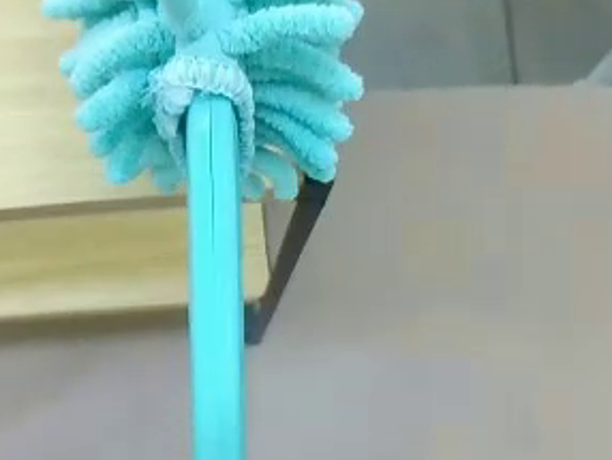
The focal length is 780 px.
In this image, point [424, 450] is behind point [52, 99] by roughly 317 millimetres.
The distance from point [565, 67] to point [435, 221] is 1301 millimetres.
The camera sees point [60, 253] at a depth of 440 millimetres.
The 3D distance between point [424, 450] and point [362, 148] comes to 258 millimetres.
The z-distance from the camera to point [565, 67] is 1785 millimetres.
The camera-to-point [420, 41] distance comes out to 1739 millimetres.
